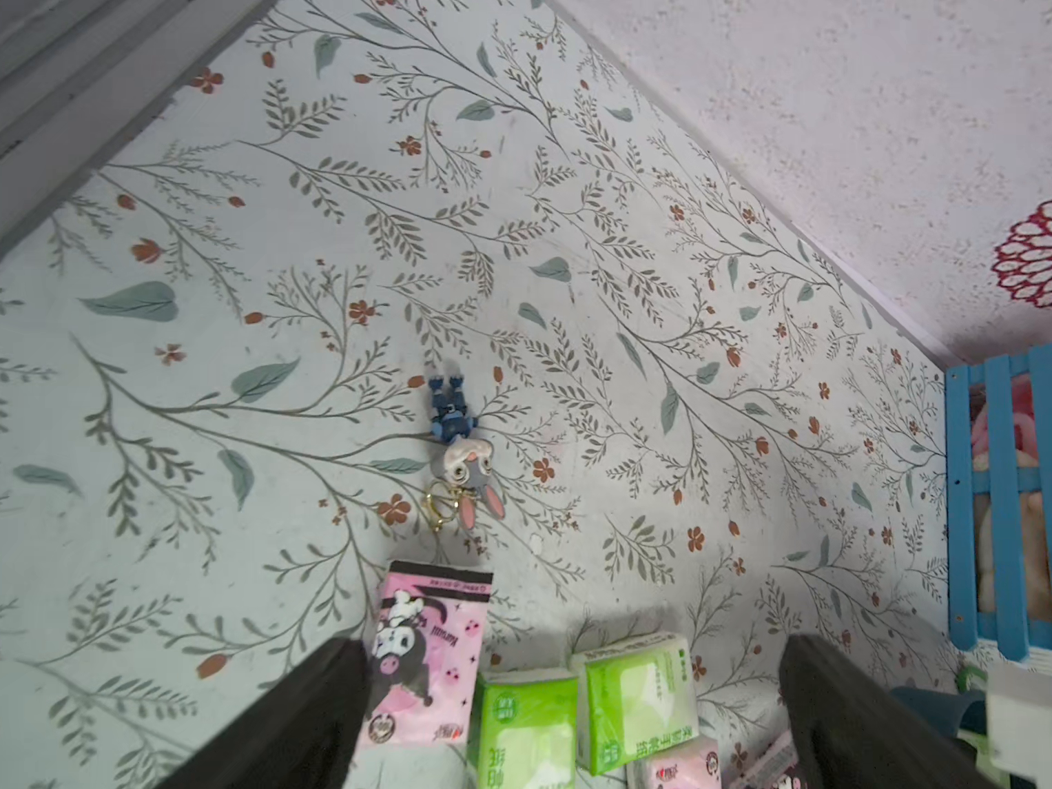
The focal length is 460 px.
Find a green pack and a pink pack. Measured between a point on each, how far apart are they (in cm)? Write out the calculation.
Green pack: at (525, 736), depth ~ 23.2 cm
Pink pack: at (433, 599), depth ~ 22.9 cm
Gap in the image plane ~ 8.0 cm
Depth gap = 23.2 - 22.9 = 0.3 cm
Total distance = sqrt(gap in the image plane**2 + depth gap**2) = sqrt(8.0**2 + 0.3**2) = 8.0 cm
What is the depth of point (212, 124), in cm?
24.5
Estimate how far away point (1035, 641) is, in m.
0.408
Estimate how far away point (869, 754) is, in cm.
7.2
